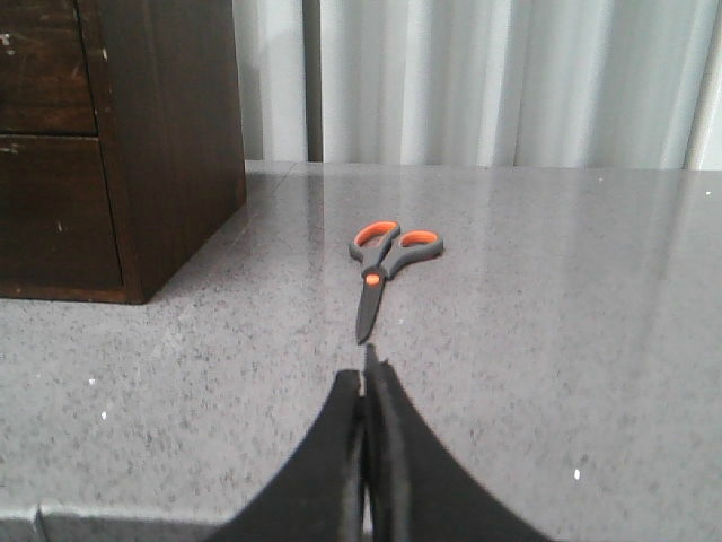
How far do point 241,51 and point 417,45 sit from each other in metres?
0.23

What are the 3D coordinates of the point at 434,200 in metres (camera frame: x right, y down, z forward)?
(0.087, -0.065, 0.624)

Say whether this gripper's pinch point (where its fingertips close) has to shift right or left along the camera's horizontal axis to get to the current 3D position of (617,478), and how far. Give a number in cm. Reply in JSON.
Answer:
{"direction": "right", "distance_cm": 10.9}

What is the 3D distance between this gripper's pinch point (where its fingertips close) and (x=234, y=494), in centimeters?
14.3

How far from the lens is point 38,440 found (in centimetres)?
25.8

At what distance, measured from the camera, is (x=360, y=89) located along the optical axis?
748 mm

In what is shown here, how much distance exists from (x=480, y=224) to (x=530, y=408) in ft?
0.95

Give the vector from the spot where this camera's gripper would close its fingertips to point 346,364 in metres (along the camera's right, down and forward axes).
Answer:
(-0.009, 0.029, 0.202)

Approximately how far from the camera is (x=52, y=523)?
0.23 meters

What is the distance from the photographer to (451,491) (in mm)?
70

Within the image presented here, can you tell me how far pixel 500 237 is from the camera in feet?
1.69

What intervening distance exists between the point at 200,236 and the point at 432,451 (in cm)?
42.4

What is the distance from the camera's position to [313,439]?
0.09 m

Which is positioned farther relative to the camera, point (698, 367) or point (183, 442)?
point (698, 367)

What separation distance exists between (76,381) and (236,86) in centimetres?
34.6

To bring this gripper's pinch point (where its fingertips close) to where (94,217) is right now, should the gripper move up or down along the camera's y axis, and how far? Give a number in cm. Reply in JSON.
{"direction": "up", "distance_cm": 5.7}

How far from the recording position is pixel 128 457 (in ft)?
0.82

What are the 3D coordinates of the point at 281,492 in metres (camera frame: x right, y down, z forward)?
(-0.010, 0.030, 0.071)

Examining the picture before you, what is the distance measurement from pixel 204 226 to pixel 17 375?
20.7 centimetres

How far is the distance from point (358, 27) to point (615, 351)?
21.28 inches

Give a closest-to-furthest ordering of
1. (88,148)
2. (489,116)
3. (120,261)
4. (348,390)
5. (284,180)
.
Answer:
(348,390) → (88,148) → (120,261) → (284,180) → (489,116)

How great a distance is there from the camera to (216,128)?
0.50 meters

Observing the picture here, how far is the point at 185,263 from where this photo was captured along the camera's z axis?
0.45m

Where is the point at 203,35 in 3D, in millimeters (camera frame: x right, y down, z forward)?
(-126, -182, 459)

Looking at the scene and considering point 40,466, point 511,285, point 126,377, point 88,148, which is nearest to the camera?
point 40,466

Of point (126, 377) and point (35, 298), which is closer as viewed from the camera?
point (126, 377)

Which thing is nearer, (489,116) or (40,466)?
(40,466)
